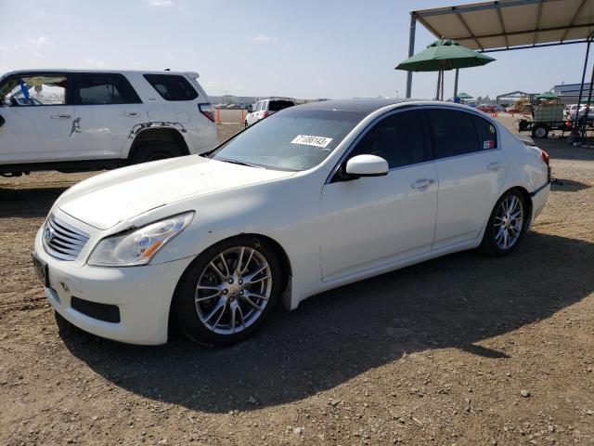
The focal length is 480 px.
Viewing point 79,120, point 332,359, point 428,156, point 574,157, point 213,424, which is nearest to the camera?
point 213,424

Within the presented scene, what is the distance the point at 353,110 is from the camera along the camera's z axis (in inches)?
157

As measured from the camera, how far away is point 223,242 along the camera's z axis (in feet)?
9.60

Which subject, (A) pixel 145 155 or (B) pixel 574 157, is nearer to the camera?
(A) pixel 145 155

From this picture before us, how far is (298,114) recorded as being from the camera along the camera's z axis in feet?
14.0

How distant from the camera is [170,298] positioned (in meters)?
2.80

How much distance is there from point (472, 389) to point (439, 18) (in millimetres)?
14970

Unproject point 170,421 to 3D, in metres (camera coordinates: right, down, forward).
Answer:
(-0.65, 1.01, 2.44)

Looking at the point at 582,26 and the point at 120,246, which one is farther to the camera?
the point at 582,26

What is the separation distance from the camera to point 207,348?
3090mm

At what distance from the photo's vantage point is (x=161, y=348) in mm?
3088

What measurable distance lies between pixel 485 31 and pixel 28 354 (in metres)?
17.9

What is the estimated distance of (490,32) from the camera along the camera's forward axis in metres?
17.2

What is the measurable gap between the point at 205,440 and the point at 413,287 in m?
2.40

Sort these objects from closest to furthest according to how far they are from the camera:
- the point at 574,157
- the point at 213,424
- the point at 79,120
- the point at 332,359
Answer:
the point at 213,424 < the point at 332,359 < the point at 79,120 < the point at 574,157

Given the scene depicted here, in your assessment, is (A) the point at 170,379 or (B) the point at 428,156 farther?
(B) the point at 428,156

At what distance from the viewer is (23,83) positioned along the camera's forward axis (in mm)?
7066

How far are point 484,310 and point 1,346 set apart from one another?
11.3ft

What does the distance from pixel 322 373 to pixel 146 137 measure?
19.5 ft

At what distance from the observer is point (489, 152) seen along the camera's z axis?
455 cm

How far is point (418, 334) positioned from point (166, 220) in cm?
188

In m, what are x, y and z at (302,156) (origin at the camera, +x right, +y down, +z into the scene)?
(0.04, -0.50, 3.60)

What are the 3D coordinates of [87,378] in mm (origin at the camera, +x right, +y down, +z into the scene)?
(-1212, 900, 2771)
